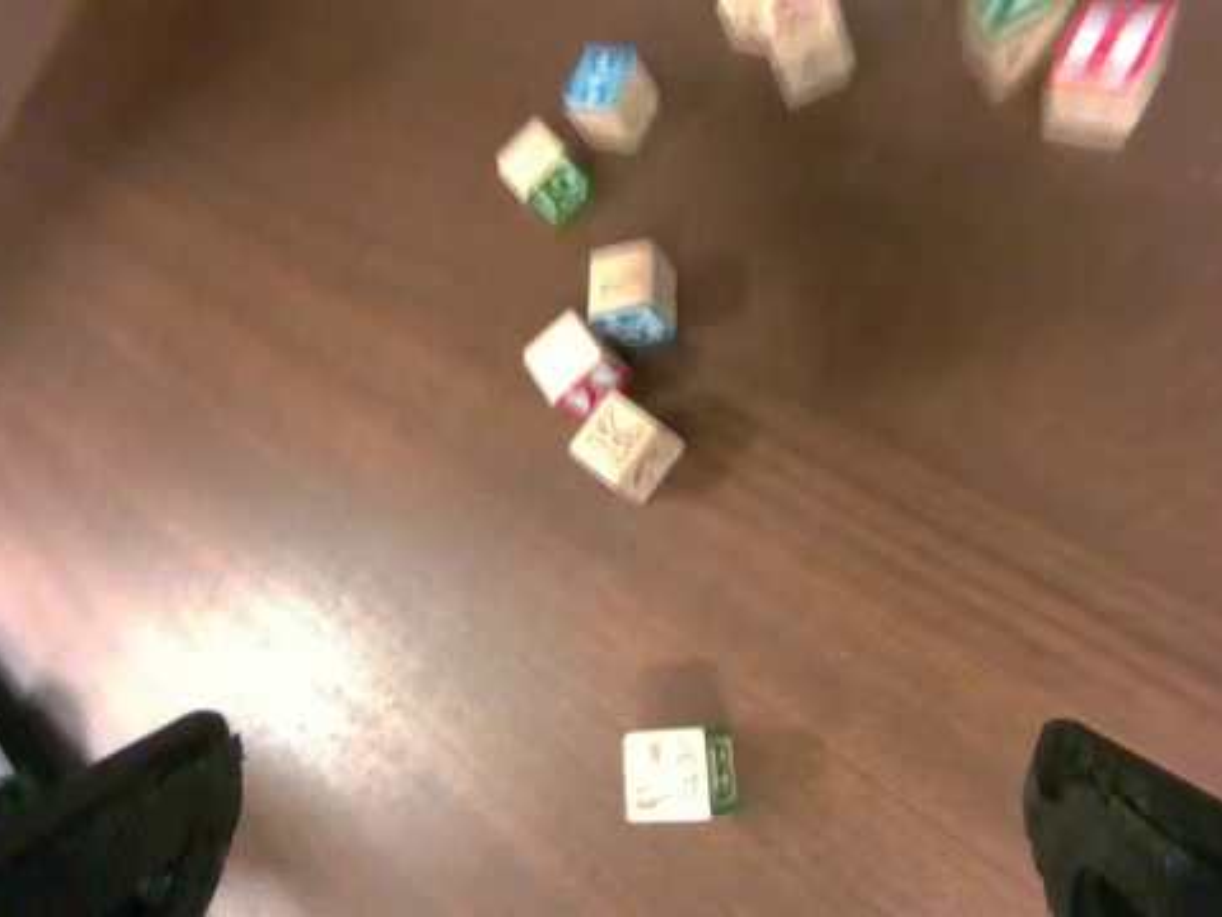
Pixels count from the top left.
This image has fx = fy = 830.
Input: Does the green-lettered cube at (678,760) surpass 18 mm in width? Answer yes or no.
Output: yes
